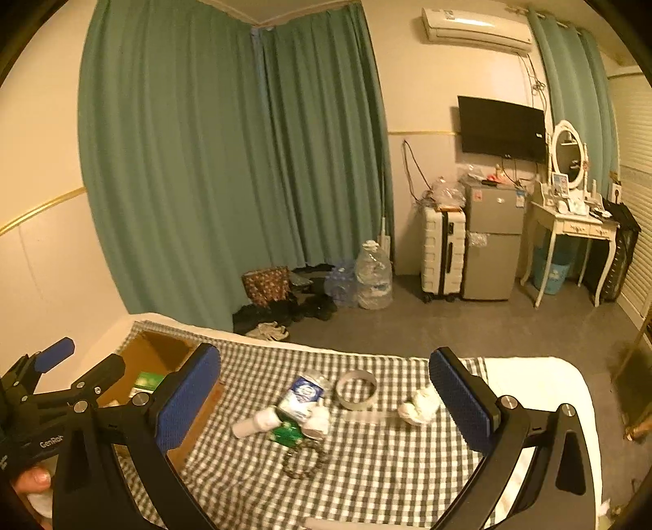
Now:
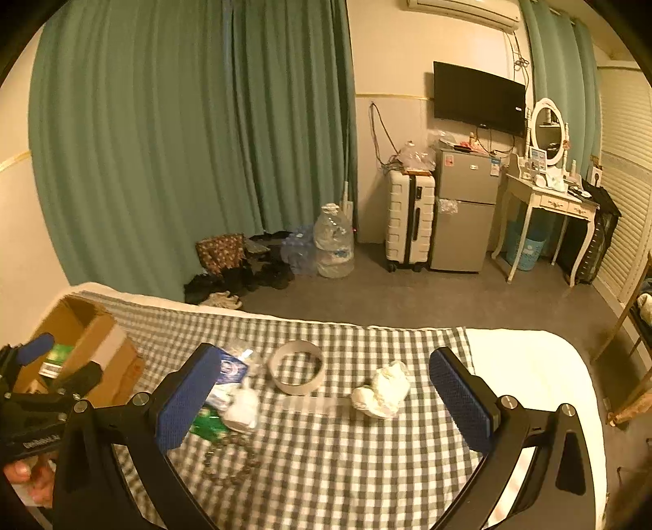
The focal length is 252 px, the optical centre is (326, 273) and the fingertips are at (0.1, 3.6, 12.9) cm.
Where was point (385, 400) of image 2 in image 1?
[422, 411]
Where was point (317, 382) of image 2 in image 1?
[371, 400]
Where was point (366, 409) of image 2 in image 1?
[408, 418]
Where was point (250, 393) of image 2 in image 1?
[324, 409]
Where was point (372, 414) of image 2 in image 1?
[412, 422]
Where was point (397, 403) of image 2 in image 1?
[431, 414]
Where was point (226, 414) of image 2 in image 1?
[306, 425]
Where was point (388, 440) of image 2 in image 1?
[423, 441]
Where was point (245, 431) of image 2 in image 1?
[318, 437]
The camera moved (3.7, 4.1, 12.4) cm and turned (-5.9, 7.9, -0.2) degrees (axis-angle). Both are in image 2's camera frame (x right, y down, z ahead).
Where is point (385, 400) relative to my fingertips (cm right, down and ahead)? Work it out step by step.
Match in image 1: (422, 411)
Lens distortion: too large to triangulate
Estimated depth ≈ 26.6 cm
Right of the camera ≈ 7.0 cm
Down from the camera ≈ 15.0 cm
Offset = (right, down, depth) - fingertips = (7.0, 15.0, 26.6) - (0.1, 3.6, 12.9) = (6.9, 11.4, 13.7) cm
Between the fingers? no
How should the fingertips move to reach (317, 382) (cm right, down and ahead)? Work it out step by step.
Match in image 1: (371, 400)
Lens distortion: too large to triangulate
Estimated depth ≈ 32.6 cm
Right of the camera ≈ -1.3 cm
Down from the camera ≈ 15.1 cm
Offset = (right, down, depth) - fingertips = (-1.3, 15.1, 32.6) - (0.1, 3.6, 12.9) = (-1.4, 11.5, 19.7) cm
Between the fingers? no
